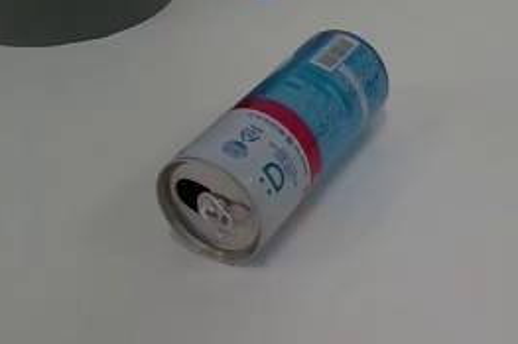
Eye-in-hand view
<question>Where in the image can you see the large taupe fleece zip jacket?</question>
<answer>This image doesn't seem to have a large taupe fleece zip jacket in it.</answer>
<question>Find the can. Give the pixel, then the depth in cm.</question>
<answer>column 278, row 140, 33 cm</answer>
